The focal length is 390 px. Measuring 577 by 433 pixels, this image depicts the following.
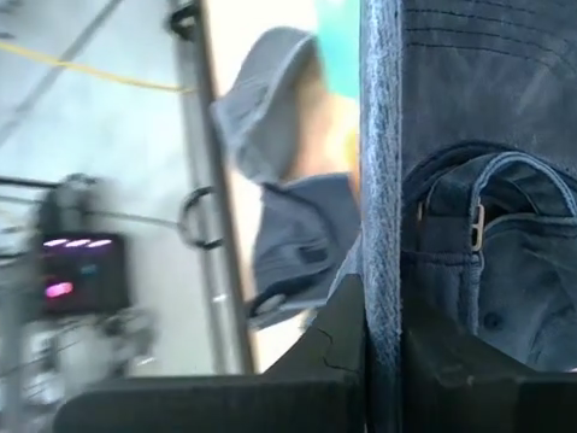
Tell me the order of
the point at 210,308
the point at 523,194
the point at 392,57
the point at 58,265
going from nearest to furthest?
the point at 392,57
the point at 523,194
the point at 210,308
the point at 58,265

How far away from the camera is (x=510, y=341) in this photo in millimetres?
134

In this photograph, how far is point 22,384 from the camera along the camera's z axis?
2.18 metres

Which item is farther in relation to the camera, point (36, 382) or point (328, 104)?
point (36, 382)

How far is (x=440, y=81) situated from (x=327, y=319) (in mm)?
92

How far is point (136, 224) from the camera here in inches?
98.59

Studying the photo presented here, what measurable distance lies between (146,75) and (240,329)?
2.49 meters

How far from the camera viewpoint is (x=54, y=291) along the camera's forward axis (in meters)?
2.17

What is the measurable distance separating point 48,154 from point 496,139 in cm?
401.3

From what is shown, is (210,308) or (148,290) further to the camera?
(148,290)

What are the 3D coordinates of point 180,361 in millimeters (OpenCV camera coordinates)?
(-565, 763, 2112)

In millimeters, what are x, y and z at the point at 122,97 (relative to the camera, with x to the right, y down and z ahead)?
(-1132, -819, 2810)

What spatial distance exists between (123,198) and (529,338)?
9.147 ft

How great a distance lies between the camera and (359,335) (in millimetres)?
69

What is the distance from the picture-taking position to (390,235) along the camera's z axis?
0.236 feet

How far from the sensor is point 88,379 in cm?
270.8

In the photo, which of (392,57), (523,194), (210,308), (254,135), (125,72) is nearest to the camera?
(392,57)

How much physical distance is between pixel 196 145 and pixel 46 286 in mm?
1069

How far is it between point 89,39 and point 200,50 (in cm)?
313.6

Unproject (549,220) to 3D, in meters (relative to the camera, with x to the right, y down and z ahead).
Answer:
(0.090, 0.001, 0.125)

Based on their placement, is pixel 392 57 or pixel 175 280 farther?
pixel 175 280

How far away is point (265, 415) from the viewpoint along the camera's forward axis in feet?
0.12

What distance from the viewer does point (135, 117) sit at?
2666 mm
